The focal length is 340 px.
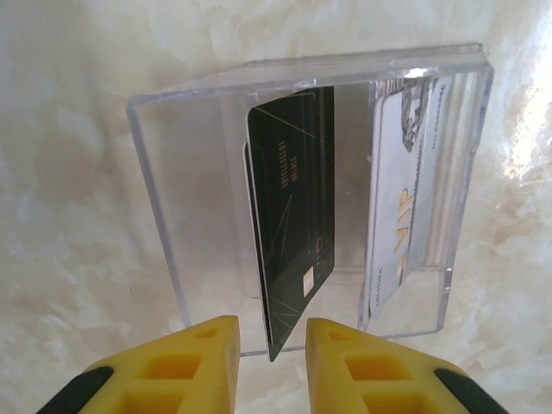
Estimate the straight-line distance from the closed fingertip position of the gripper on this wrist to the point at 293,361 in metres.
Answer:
0.146

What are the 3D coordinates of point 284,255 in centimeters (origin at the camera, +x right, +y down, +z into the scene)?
(0.5, 1.6, 12.0)

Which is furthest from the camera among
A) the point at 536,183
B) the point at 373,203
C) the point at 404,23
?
the point at 536,183

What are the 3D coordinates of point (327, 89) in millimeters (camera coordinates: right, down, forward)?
(23, -49, 137)

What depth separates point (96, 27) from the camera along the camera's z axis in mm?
141

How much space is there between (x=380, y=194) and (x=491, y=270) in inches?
4.33

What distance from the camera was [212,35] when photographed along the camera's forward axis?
138 millimetres

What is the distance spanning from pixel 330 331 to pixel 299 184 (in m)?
0.058

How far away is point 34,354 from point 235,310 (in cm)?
16.8

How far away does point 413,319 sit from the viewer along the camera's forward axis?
19.6cm

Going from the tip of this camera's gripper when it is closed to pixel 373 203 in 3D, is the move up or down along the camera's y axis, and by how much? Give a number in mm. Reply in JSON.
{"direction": "up", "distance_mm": 36}

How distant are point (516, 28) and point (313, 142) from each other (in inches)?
3.40

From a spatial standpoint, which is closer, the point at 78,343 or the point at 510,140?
the point at 510,140

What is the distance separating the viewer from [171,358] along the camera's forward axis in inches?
2.79

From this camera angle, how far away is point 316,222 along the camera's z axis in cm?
14.6

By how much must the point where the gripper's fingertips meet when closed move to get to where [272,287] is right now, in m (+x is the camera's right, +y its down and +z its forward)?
(0.000, -0.008, 0.022)

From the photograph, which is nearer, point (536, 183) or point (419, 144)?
point (419, 144)

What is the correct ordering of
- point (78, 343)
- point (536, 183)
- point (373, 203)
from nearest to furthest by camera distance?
point (373, 203), point (536, 183), point (78, 343)

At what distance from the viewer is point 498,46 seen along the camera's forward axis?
129mm

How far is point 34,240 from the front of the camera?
199mm

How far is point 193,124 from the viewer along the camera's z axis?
15.6 cm

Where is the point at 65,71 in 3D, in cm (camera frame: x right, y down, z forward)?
(-9.2, -6.2, 15.1)

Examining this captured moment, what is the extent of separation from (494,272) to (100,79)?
0.705 ft

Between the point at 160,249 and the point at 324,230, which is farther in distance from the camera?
the point at 160,249

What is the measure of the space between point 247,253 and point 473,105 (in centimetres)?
12.6

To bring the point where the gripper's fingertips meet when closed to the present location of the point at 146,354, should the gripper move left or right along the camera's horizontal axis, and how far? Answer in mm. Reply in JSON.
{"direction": "left", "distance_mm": 26}

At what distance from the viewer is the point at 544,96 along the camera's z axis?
5.31 inches
